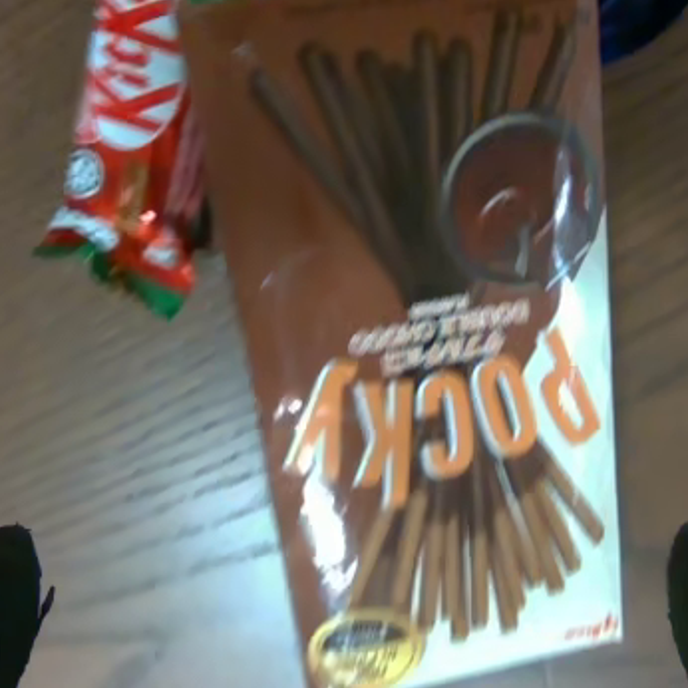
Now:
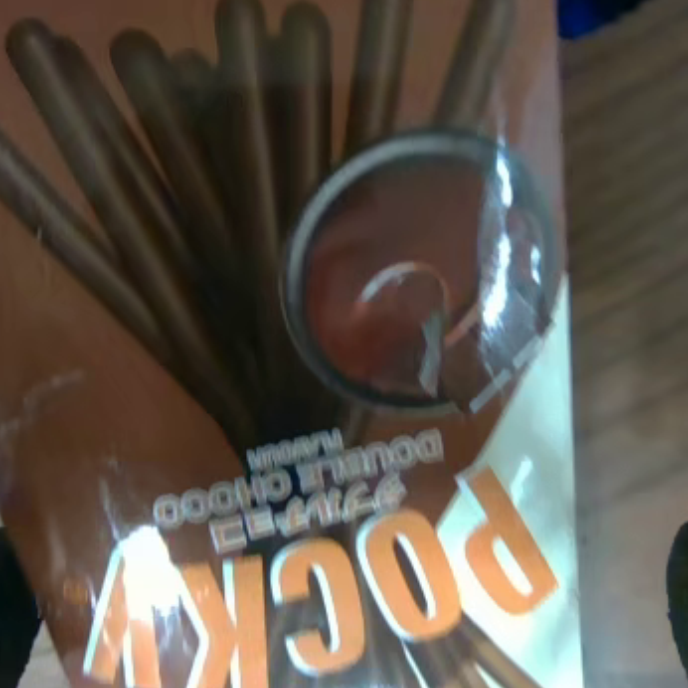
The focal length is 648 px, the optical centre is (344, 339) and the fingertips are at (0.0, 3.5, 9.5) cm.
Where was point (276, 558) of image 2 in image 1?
[421, 383]
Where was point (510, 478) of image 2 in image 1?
[570, 338]
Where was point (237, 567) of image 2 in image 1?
[397, 388]
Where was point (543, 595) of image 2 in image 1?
[591, 431]
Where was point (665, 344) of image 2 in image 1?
[670, 277]
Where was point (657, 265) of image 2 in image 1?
[661, 220]
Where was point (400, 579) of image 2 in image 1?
[498, 407]
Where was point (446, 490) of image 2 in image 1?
[529, 344]
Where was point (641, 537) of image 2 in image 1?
[657, 428]
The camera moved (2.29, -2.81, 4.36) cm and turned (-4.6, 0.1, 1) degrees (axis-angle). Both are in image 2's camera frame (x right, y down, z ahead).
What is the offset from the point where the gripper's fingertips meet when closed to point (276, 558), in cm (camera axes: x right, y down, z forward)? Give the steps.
Same point in image 1: (421, 383)
Lens distortion: small
With the camera's turn undone = (421, 383) rotated by (4.6, -0.1, -1) degrees = (420, 330)
Parallax in y = 330 − 558 = -228 px
Pixels from centre = 330 − 339 = -9 px
Depth = (focal length × move down − pixels from centre × move ahead) / parallax = (648 × (-2.81) − (-9) × 4.36) / (-228) = (-1820.88 − (-39.24)) / (-228) = -1781.64 / (-228) = 7.8 cm
Right of the camera = (x − centre x) × depth / focal length = (276 − 344) × 7.8 / 648 = -0.8 cm
Down from the camera = (y − centre y) × depth / focal length = (558 − 339) × 7.8 / 648 = 2.6 cm
Offset = (right, down, depth) − fingertips = (-0.8, 2.6, 7.8) − (0.0, 3.5, 9.5) = (-0.8, -0.9, -1.7) cm
Between the fingers? maybe
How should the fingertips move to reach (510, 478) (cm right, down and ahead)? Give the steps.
Same point in image 1: (570, 338)
Lens distortion: small
With the camera's turn undone = (570, 338) rotated by (4.6, -0.1, -1) degrees = (569, 282)
Parallax in y = 282 − 478 = -196 px
Pixels from centre = 282 − 339 = -57 px
Depth = (focal length × move down − pixels from centre × move ahead) / parallax = (648 × (-2.81) − (-57) × 4.36) / (-196) = (-1820.88 − (-248.52)) / (-196) = -1572.36 / (-196) = 8.0 cm
Right of the camera = (x − centre x) × depth / focal length = (510 − 344) × 8.0 / 648 = 2.0 cm
Down from the camera = (y − centre y) × depth / focal length = (478 − 339) × 8.0 / 648 = 1.7 cm
Offset = (right, down, depth) − fingertips = (2.0, 1.7, 8.0) − (0.0, 3.5, 9.5) = (2.0, -1.8, -1.5) cm
Between the fingers? no
